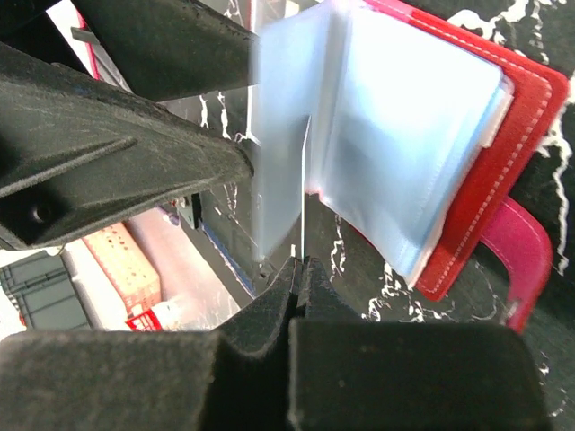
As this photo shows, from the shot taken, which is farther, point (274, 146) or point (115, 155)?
point (274, 146)

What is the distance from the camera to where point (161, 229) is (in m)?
0.614

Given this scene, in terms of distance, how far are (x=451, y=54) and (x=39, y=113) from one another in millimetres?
122

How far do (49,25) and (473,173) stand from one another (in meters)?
0.176

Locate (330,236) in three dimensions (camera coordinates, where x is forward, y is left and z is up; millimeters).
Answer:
(227, -25, -12)

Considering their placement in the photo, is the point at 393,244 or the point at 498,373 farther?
the point at 393,244

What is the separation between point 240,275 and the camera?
0.383 m

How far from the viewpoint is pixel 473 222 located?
0.135m

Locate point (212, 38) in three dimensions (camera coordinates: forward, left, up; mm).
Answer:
(165, 31, 73)

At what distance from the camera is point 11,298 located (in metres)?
2.591

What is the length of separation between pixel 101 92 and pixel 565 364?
0.175 metres

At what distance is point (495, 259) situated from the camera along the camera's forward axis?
0.139 m

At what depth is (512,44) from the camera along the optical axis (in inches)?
4.30

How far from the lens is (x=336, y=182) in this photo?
0.622 feet

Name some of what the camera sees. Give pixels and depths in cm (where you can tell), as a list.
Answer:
- pale bluish sleeve (283,135)
- holder (503,162): 11.8 cm

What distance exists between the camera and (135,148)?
12.2 centimetres

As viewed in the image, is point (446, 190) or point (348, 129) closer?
point (446, 190)

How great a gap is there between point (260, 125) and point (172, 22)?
5.6cm
